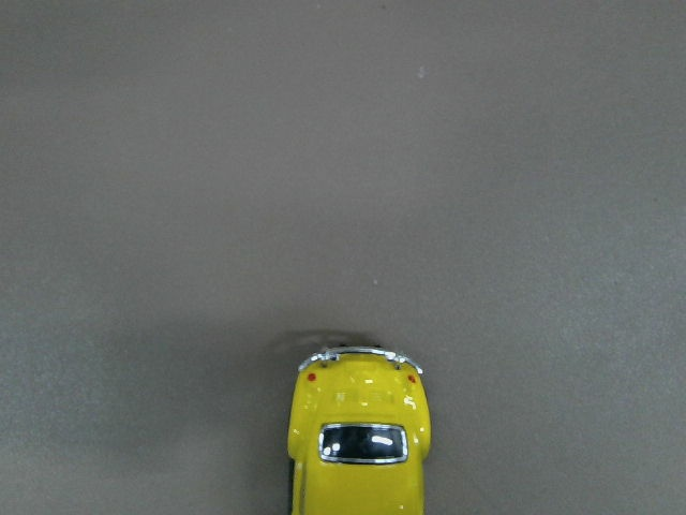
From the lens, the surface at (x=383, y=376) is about 14.3 cm away.
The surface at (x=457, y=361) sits 17.5 cm from the camera.
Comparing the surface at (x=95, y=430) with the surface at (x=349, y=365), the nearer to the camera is the surface at (x=349, y=365).
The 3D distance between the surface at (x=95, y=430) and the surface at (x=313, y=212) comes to 10.7 cm.
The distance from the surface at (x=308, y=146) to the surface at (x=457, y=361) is 9.2 cm.
